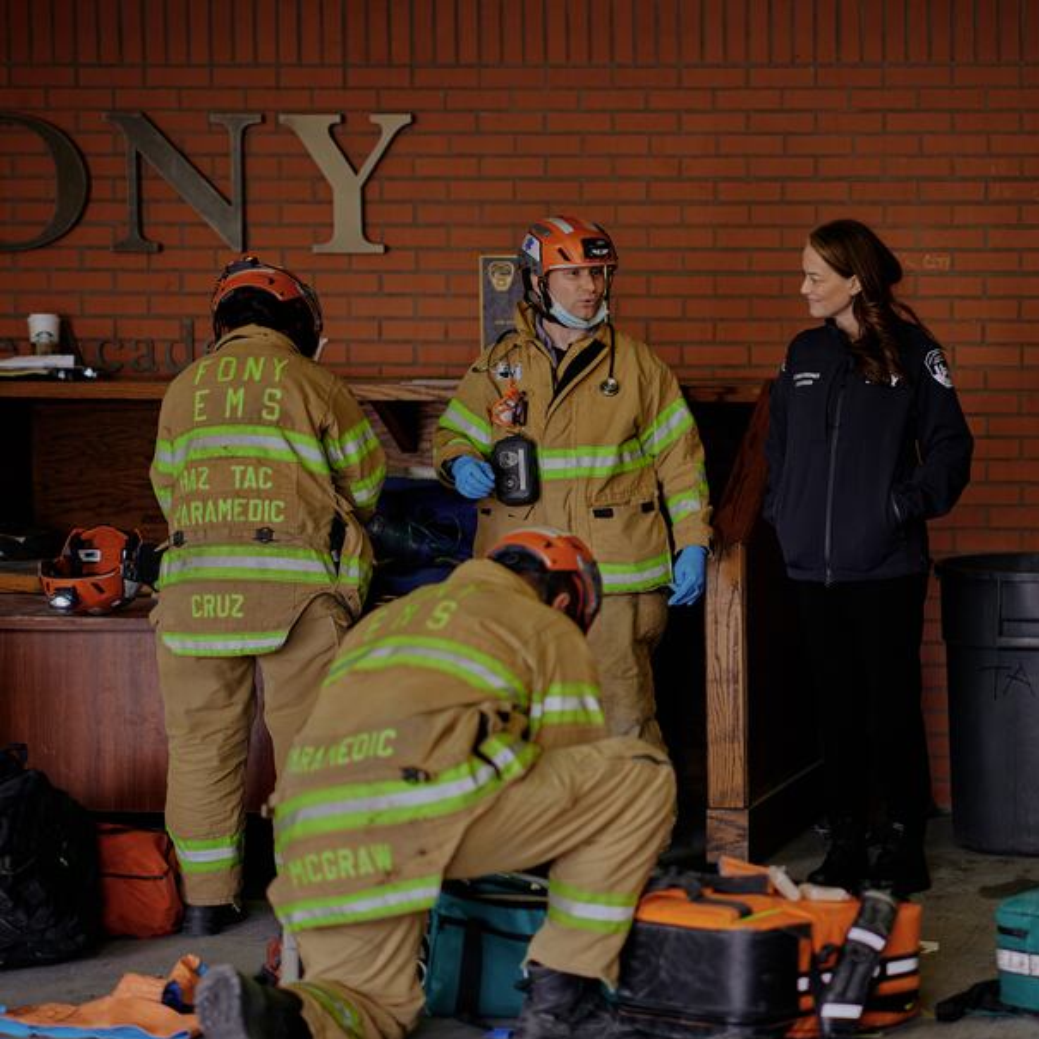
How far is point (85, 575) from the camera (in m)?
6.090
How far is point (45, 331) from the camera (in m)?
6.918
